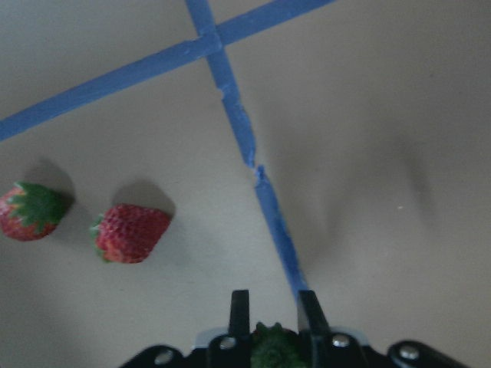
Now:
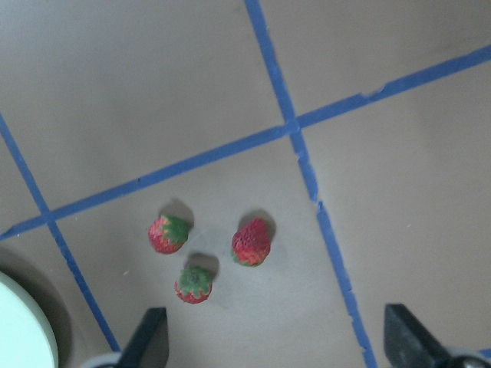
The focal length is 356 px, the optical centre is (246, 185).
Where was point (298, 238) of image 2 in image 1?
[225, 222]
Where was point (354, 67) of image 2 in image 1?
out of view
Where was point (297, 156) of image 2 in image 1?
[220, 92]
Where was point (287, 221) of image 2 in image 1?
[208, 196]
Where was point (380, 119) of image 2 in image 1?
[351, 29]
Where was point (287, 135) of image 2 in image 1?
[203, 56]
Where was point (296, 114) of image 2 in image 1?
[215, 21]
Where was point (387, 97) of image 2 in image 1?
out of view
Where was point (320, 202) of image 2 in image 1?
[260, 167]
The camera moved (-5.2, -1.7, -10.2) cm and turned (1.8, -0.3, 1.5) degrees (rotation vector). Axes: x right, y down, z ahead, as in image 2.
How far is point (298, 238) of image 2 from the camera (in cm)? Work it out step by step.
In image 1: (225, 222)
Lens distortion: small
Corrected for the turn = (225, 222) rotated by (-1.8, 0.3, -1.5) degrees = (228, 234)
Disparity in x = 228 - 298 = -70 px
Pixels from centre = 228 - 246 = -18 px
Depth = (focal length × move right - pixels from centre × move ahead) / disparity = (356 × (-5.2) - (-18) × (-10.2)) / (-70) = (-1851.2 - 183.6) / (-70) = -2034.8 / (-70) = 29.1 cm
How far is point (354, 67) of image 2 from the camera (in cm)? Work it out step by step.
In image 1: out of view, so can't triangulate
Depth by eye ≈ 25.4 cm
